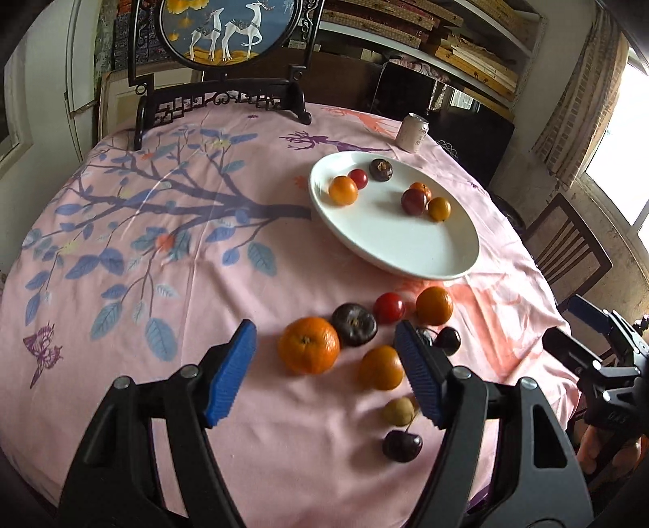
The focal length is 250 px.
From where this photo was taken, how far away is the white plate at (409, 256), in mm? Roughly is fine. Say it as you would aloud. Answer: two hundred ninety-one millimetres
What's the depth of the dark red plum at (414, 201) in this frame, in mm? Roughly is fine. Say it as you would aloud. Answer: three hundred twenty-eight millimetres
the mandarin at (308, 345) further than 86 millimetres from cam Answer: yes
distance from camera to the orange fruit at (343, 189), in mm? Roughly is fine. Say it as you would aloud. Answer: three hundred one millimetres
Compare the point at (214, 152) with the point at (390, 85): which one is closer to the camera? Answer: the point at (214, 152)
